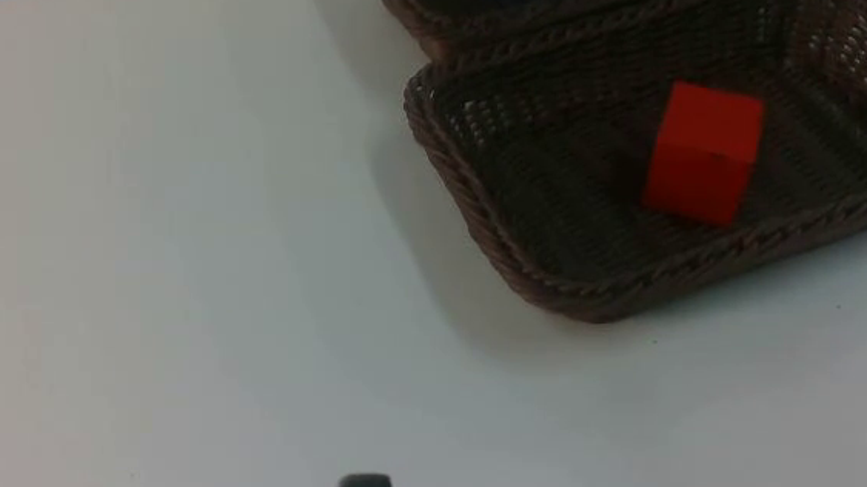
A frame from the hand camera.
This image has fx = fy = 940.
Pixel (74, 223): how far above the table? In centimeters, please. around 0.0 cm
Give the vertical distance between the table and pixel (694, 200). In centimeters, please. around 2.8 cm
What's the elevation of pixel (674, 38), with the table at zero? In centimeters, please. around 4.5 cm
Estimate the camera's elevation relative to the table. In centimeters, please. around 39.5 cm
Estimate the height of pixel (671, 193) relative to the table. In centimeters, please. around 3.0 cm
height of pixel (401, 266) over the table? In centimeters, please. around 0.0 cm
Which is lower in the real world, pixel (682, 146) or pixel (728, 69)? pixel (728, 69)
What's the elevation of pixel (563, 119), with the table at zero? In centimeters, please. around 1.7 cm
